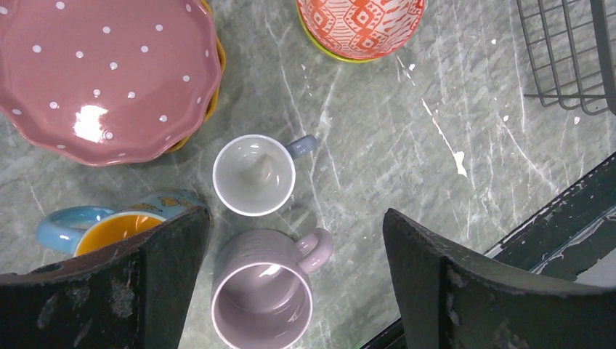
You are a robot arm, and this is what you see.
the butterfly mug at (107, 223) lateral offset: 5.4 inches left.
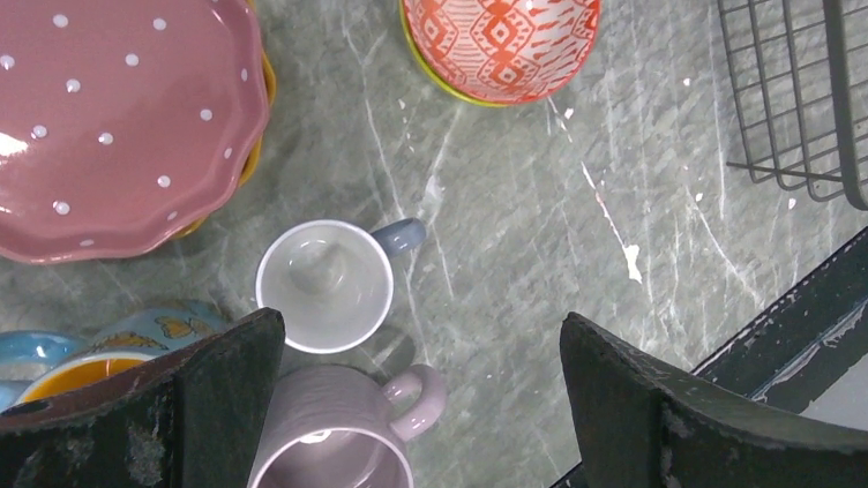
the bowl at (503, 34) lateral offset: 1.8 inches right.
